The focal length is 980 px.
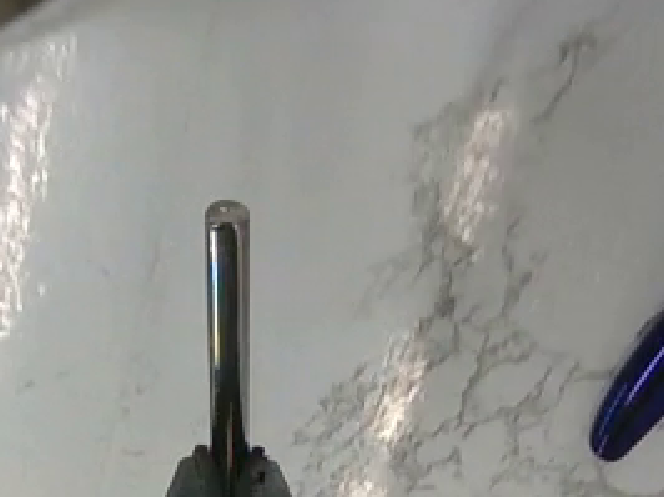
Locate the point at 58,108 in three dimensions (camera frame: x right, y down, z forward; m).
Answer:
(-0.068, -0.035, 0.243)

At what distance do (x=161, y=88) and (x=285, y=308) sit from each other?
0.064 m

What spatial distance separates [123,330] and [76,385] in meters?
0.022

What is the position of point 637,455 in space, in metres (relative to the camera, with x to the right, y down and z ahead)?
(0.082, 0.056, 0.265)

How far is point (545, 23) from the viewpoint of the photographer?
0.772ft

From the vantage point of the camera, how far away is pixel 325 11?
235mm

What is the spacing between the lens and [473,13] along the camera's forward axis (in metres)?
0.235

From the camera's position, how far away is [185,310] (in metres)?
0.257

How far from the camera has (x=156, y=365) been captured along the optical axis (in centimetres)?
26.1

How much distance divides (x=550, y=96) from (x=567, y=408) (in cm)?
8.2

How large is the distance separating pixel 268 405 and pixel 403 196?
67 mm

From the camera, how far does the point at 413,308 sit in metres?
0.255

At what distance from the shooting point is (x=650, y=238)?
24.9cm

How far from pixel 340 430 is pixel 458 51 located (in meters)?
0.103

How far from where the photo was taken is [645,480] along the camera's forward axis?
0.267m

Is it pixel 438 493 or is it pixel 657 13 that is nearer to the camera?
pixel 657 13

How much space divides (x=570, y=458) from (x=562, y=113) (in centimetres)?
9.2

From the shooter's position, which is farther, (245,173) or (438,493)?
(438,493)

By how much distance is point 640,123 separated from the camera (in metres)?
0.241

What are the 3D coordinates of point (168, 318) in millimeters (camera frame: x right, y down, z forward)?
(-44, 19, 257)

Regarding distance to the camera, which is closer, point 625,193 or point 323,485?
point 625,193
